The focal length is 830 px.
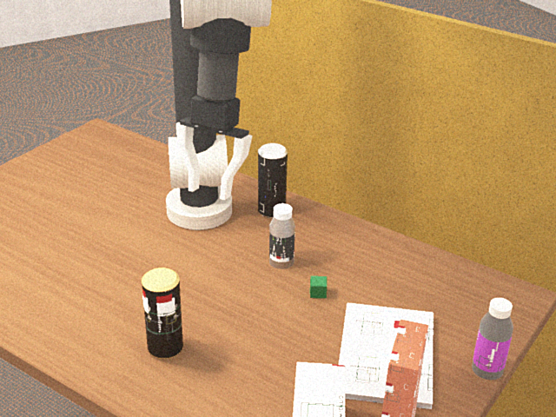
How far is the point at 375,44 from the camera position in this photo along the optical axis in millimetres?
1762

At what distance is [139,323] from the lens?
1.297 metres

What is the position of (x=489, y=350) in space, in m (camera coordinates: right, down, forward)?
(0.301, 0.202, 1.177)

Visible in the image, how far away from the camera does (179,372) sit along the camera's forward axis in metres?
1.209

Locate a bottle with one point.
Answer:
[493, 340]

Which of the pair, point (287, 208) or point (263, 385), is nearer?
point (263, 385)

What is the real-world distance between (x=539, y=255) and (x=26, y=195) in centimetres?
105.6

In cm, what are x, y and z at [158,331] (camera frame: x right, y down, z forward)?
(-17.1, 17.7, 119.7)

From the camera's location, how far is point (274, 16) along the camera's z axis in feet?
6.179

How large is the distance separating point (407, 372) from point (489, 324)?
221 mm

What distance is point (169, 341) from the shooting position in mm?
1211

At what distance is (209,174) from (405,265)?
37.7 cm

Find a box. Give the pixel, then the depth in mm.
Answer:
[405,370], 996 mm

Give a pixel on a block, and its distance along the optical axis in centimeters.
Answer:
(318,287), 134.3 centimeters

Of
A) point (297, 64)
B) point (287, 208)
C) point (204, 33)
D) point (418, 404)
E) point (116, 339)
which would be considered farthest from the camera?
point (297, 64)

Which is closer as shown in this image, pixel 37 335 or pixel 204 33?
pixel 204 33

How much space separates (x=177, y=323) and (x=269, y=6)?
0.490 meters

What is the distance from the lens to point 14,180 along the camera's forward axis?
1.650m

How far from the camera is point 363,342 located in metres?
1.253

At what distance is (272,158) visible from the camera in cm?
148.0
